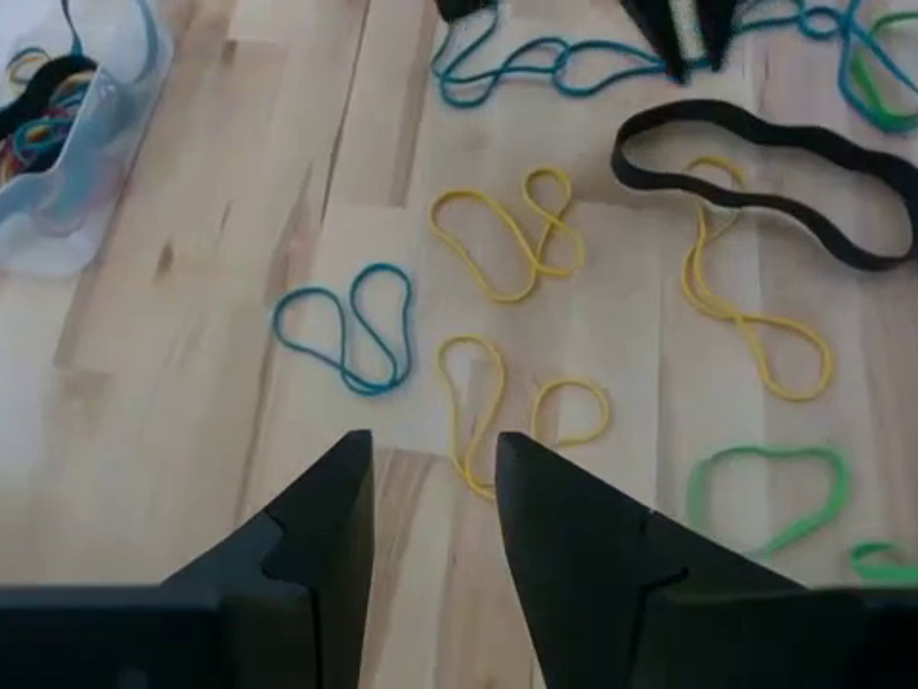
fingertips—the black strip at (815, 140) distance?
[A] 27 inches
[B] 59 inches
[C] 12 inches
C
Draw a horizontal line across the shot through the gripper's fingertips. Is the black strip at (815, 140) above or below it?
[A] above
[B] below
A
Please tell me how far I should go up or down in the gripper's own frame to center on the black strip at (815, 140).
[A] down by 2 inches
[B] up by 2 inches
B
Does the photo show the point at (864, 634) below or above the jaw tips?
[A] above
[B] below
B
